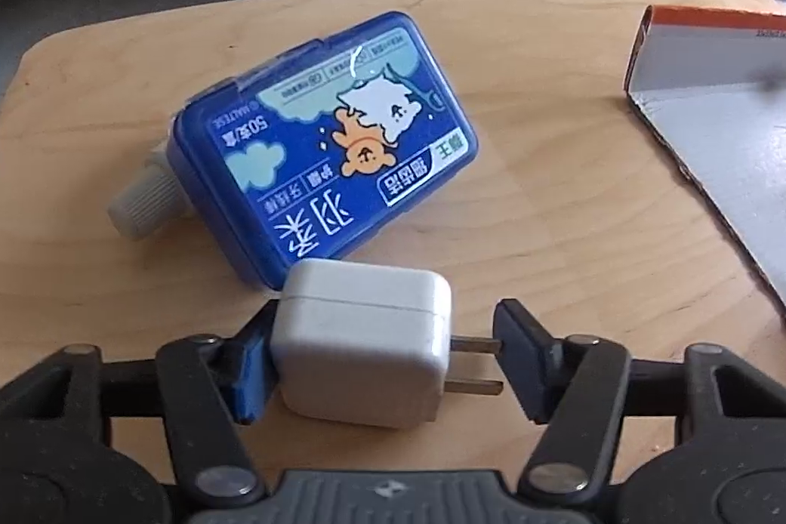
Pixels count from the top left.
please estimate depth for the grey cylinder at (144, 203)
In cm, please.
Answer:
About 16.5 centimeters
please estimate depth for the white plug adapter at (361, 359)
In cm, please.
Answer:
About 11.1 centimeters
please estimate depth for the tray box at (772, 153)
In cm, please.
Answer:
About 23.0 centimeters
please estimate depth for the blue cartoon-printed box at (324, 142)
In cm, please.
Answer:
About 15.4 centimeters
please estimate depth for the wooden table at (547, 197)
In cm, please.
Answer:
About 20.3 centimeters
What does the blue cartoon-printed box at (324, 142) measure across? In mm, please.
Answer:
About 57 millimeters
